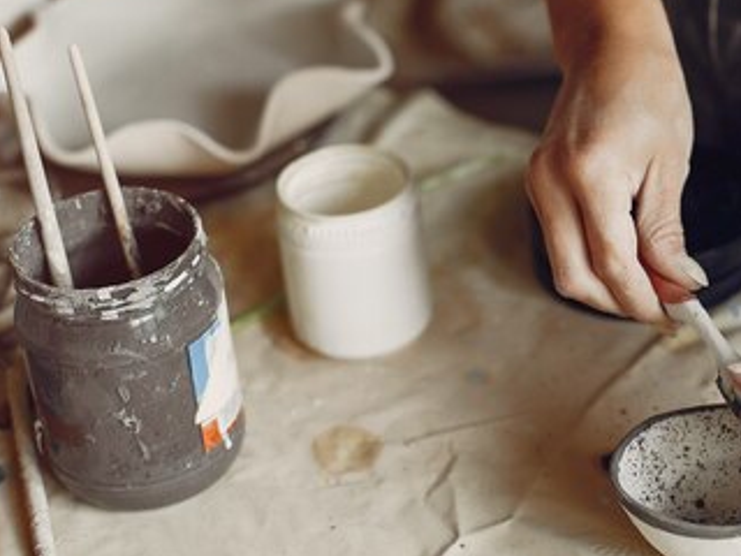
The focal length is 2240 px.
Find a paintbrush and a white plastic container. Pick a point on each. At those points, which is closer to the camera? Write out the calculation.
Paintbrush: at (35, 167), depth ≈ 99.0 cm
White plastic container: at (353, 251), depth ≈ 111.7 cm
Depths: 99.0 < 111.7
Answer: paintbrush
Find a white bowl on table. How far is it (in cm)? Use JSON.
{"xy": [712, 487], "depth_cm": 104.5}
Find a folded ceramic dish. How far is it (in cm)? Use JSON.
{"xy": [195, 63], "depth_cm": 139.1}
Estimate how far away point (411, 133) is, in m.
1.332
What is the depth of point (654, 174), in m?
1.065
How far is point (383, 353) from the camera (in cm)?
115.0
